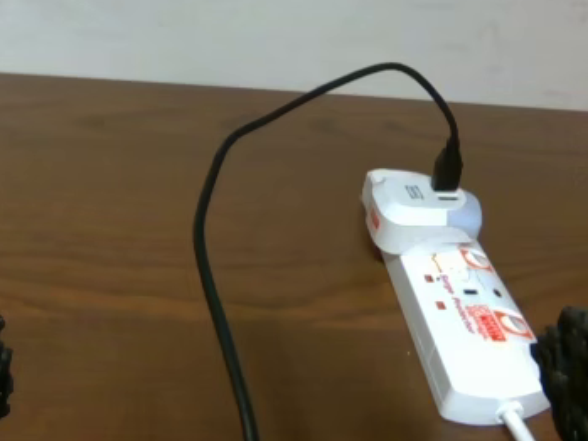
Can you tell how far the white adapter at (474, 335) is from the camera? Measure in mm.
301 mm
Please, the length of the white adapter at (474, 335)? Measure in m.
0.163 m
